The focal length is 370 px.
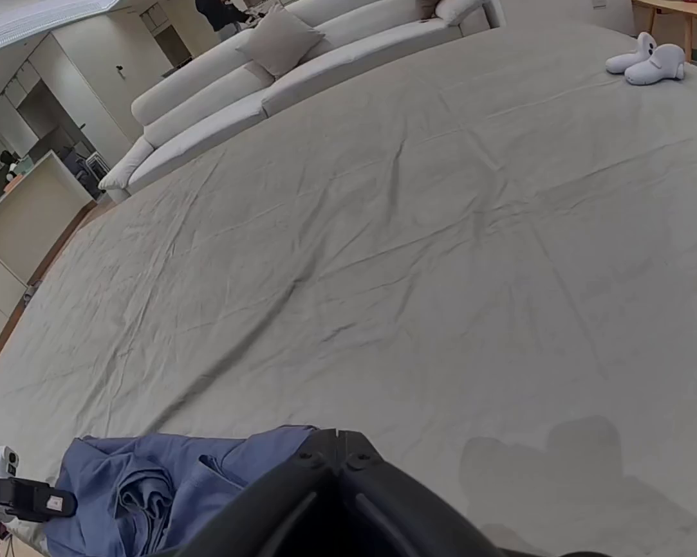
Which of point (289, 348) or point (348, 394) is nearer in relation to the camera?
point (348, 394)

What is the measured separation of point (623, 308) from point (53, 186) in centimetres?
515.9

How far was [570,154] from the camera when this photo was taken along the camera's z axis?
1.267 feet

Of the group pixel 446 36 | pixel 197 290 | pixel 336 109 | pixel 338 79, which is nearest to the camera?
pixel 197 290

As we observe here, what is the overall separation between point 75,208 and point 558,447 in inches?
205.09

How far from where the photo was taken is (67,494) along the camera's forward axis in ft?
1.024

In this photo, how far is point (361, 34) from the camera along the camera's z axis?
1958 mm

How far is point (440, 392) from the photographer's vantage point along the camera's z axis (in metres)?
0.279

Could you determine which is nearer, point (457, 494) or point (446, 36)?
point (457, 494)

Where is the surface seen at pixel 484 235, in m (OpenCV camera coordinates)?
(0.141, -0.044, 0.363)

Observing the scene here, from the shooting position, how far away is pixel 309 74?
1.794 meters

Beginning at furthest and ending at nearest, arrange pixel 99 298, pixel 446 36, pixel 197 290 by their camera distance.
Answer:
1. pixel 446 36
2. pixel 99 298
3. pixel 197 290

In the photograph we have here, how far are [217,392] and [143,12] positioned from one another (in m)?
8.014

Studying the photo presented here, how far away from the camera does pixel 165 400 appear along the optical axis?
38.9cm

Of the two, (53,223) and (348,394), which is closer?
(348,394)

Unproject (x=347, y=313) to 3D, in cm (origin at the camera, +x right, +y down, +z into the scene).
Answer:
(-0.1, 3.6, 37.2)

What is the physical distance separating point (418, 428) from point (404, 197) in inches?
11.48

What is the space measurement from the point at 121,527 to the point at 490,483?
0.345 metres

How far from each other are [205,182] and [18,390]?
69.8 cm

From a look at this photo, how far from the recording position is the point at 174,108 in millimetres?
2359

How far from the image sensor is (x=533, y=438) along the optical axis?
0.225m

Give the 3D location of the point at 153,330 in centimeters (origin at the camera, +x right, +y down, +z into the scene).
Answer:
(-29.4, 7.8, 49.9)

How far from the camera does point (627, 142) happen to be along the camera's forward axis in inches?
13.99
